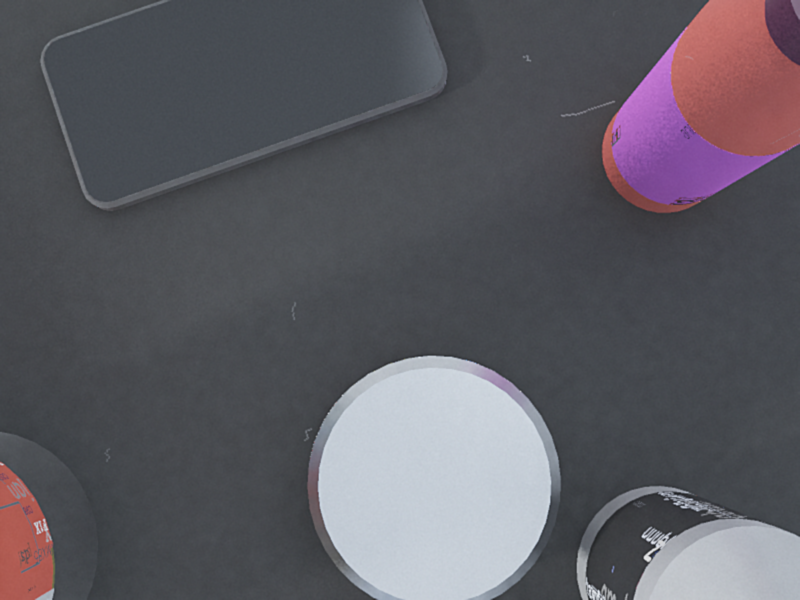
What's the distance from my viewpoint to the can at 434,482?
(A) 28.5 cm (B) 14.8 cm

A

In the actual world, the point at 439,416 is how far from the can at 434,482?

2.2 cm

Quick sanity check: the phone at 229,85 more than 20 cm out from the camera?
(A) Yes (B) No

A

